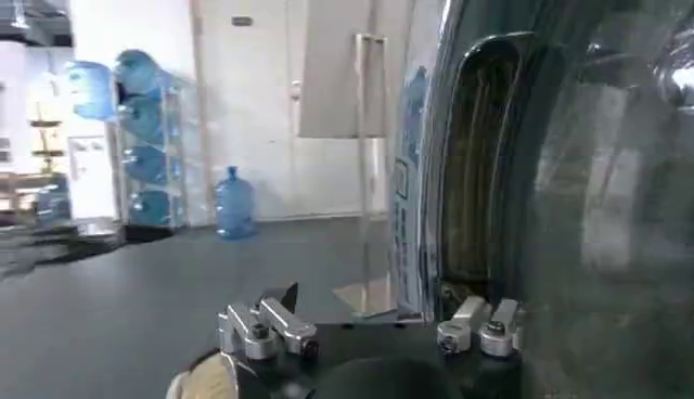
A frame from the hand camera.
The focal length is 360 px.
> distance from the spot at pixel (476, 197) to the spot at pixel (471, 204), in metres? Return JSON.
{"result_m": 0.005}
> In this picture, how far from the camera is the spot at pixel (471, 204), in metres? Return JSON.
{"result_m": 0.229}
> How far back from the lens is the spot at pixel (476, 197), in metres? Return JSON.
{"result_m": 0.229}
